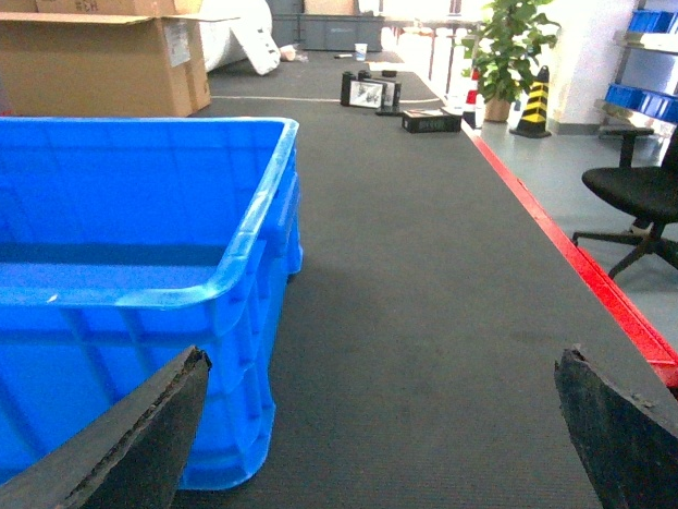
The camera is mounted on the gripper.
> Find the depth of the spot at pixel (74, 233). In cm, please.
Approximately 54.8 cm.
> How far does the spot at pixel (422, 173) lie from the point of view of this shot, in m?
Its depth is about 0.867 m.
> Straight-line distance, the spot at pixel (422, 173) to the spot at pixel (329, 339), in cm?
Straight line: 53.1 cm.
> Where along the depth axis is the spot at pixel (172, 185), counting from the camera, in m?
It's about 0.511 m away.
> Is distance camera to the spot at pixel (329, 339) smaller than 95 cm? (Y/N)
Y
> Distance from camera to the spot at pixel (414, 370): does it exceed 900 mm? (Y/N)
N
